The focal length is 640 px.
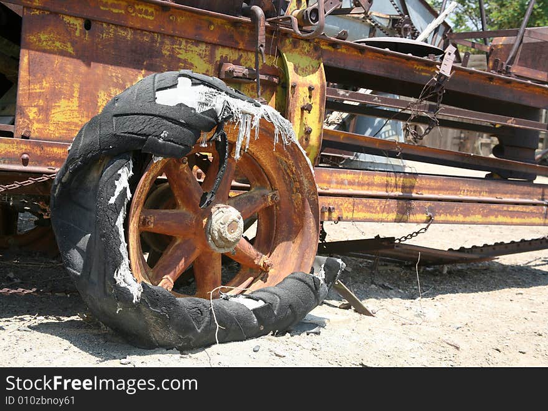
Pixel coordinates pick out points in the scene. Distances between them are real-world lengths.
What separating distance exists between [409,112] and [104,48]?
2167 millimetres

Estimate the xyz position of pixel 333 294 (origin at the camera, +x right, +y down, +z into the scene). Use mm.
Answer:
(403, 606, 4348)

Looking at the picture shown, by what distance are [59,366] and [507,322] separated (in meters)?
2.76

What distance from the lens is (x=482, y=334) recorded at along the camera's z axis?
3678 mm

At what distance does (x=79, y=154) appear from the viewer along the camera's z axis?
2.57 m

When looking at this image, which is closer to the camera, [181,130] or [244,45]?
[181,130]

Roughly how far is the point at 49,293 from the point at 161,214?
0.68m

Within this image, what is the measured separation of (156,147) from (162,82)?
0.30 metres

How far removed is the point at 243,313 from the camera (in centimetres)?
288

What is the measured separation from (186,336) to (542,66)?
13.4 feet

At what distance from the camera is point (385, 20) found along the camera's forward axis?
7191 mm

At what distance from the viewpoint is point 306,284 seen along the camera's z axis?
317 centimetres

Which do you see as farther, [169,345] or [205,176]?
[205,176]

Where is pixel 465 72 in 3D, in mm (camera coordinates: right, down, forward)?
(1316, -915, 4375)

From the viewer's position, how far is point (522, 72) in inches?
198

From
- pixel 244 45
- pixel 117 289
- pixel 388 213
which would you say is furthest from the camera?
pixel 388 213

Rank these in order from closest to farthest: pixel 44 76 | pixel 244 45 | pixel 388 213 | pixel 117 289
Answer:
pixel 117 289, pixel 44 76, pixel 244 45, pixel 388 213

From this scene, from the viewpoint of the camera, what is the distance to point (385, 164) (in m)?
7.87

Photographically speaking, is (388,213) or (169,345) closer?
(169,345)

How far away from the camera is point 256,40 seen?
3.41 m

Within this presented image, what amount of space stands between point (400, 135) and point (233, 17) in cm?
547

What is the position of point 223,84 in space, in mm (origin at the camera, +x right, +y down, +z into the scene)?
(-228, -539, 2846)

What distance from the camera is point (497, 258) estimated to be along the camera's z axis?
5332mm
